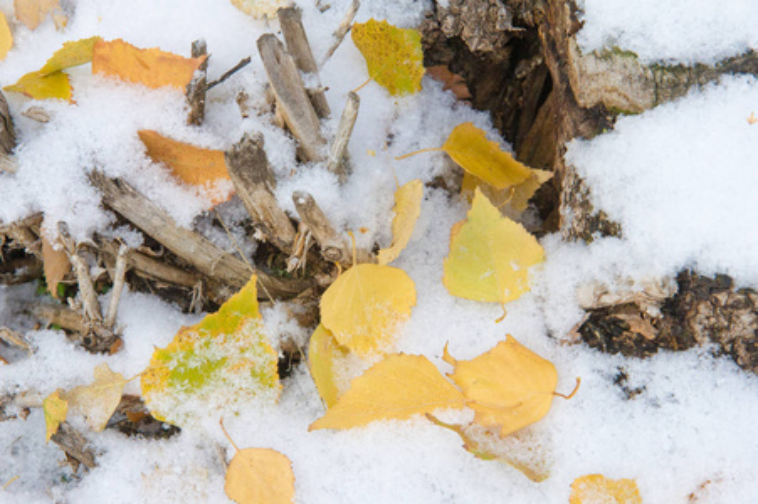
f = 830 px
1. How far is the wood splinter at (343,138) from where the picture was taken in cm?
29.9cm
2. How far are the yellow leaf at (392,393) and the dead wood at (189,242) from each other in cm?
9.6cm
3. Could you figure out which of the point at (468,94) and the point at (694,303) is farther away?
the point at (468,94)
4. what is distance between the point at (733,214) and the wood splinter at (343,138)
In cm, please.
13.6cm
